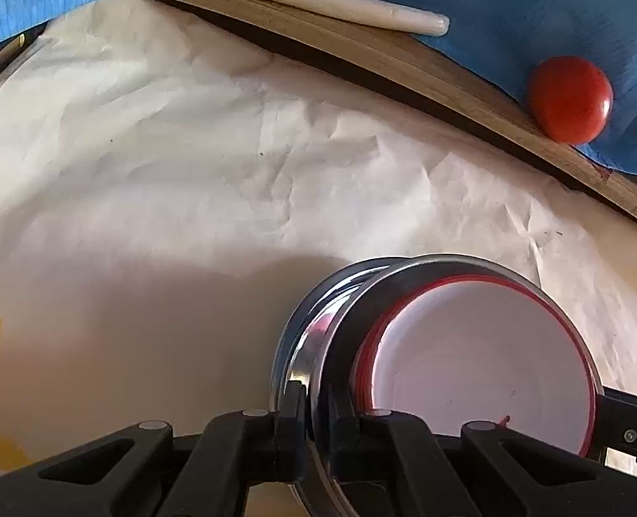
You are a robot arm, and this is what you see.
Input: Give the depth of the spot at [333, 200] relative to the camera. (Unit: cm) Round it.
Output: 30 centimetres
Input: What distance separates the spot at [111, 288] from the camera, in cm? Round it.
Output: 21 centimetres
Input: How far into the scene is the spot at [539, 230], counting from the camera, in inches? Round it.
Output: 15 inches
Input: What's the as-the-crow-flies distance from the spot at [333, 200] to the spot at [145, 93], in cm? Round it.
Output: 15 centimetres
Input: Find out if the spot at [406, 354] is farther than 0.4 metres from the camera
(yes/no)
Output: no
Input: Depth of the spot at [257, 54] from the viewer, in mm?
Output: 345 millimetres
